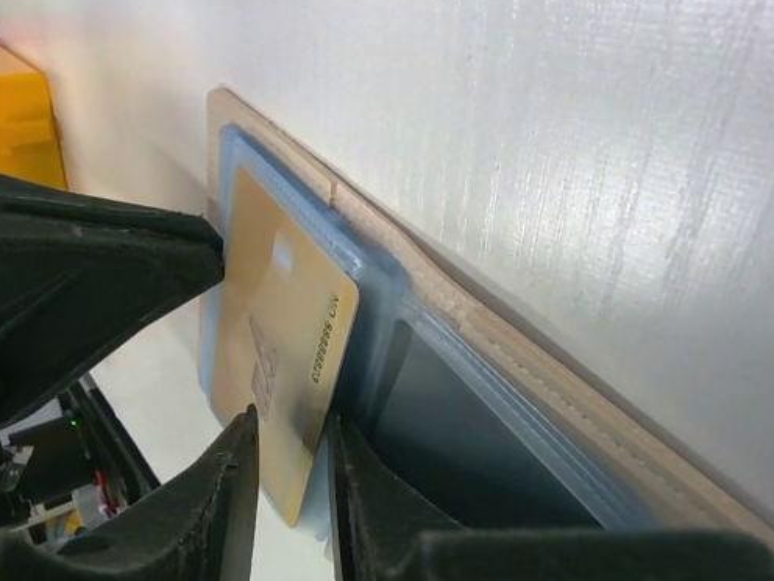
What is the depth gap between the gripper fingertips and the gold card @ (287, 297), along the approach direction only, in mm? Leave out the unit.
18
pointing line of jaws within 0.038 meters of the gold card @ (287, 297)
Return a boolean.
true
